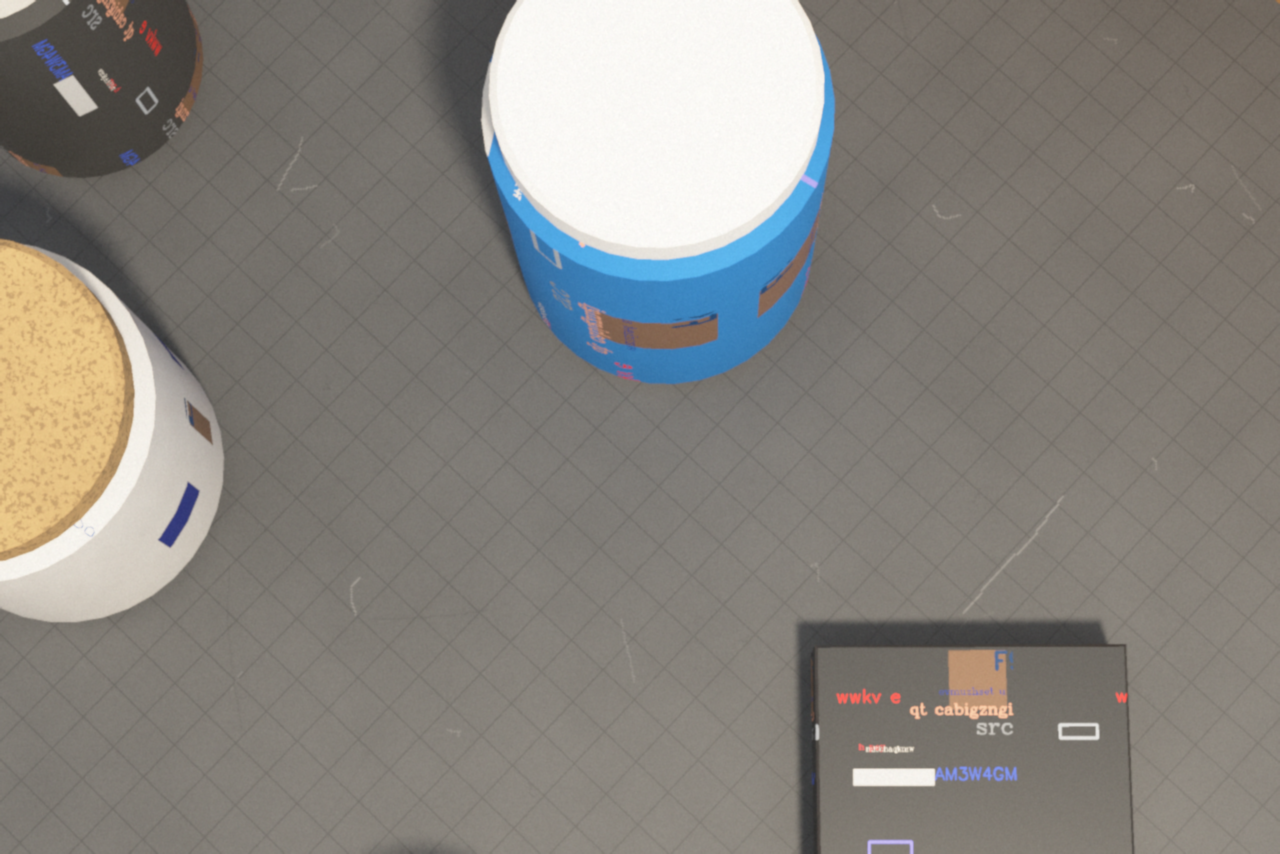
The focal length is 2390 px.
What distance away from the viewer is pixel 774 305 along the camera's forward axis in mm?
655

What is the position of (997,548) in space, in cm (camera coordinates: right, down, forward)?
(10.3, 3.5, 69.0)

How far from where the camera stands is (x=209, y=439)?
2.221 ft

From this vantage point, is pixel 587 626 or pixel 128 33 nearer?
pixel 128 33

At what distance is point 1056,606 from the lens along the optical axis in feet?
2.253

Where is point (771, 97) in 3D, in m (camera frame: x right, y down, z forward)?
(0.031, -0.078, 0.566)

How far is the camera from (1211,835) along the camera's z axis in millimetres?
673

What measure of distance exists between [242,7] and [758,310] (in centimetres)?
20.0

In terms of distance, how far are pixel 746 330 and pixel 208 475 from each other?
0.517ft

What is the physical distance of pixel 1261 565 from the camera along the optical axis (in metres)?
0.687

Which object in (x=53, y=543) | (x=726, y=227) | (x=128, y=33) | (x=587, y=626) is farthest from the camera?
(x=587, y=626)

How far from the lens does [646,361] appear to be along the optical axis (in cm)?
66.8

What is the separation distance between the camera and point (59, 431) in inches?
23.14

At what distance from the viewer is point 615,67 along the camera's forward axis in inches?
22.37

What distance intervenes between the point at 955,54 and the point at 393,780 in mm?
272

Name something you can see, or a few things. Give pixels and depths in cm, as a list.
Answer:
- jar (661, 174): 56.3 cm

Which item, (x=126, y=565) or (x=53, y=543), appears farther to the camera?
(x=126, y=565)

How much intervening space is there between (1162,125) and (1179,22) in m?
0.033
